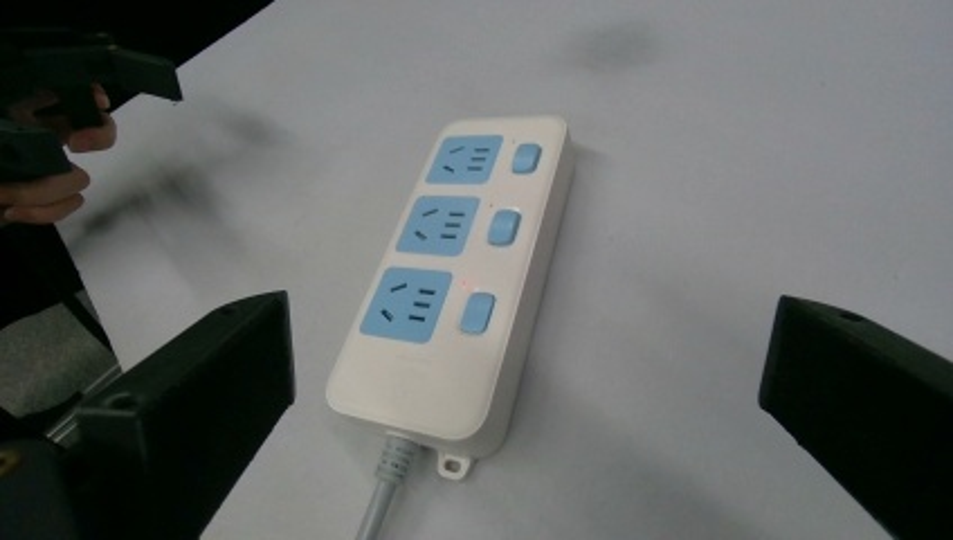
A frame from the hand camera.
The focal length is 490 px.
The white power strip is roughly 7 cm across.
